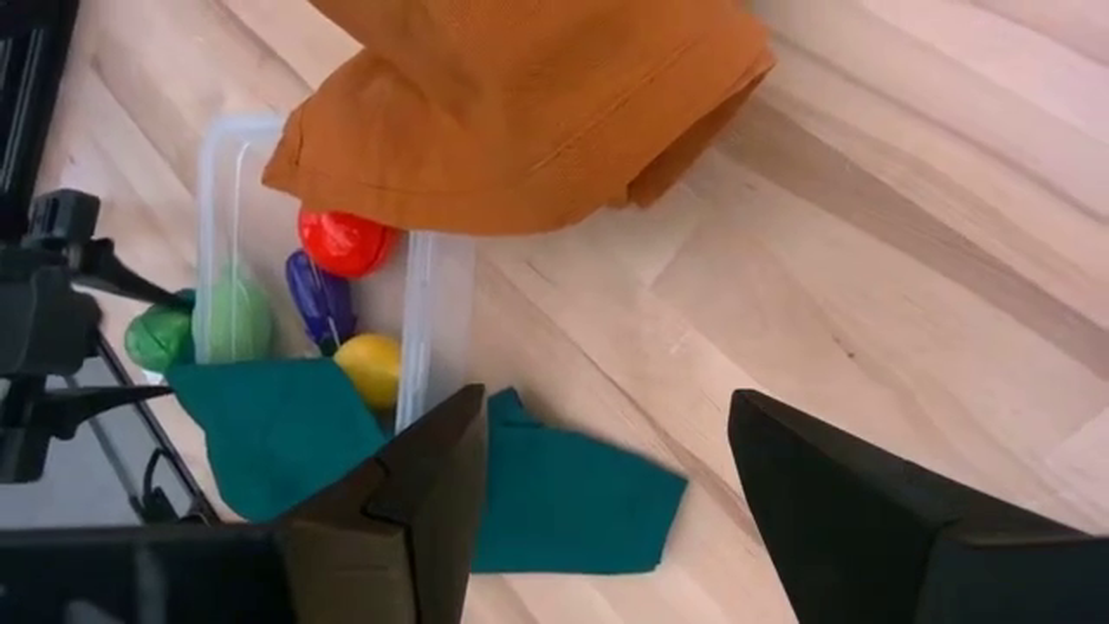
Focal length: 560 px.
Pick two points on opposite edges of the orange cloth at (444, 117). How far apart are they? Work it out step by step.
Real size ≈ 20.3 cm
Edges: (291, 117), (730, 117)
Size in the image = 730 − 291 = 439 px
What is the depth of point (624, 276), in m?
0.28
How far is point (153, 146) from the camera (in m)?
0.47
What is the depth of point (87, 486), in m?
0.57
